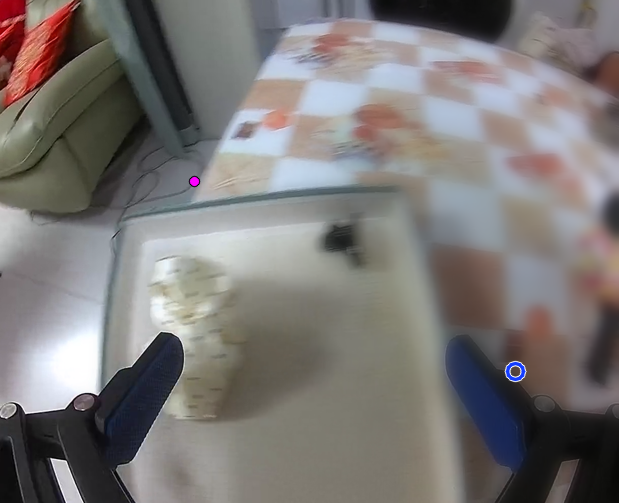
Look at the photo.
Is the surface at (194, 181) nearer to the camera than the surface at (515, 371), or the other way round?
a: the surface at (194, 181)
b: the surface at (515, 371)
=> b
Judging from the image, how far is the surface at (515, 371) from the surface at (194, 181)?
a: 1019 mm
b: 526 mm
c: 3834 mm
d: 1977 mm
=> a
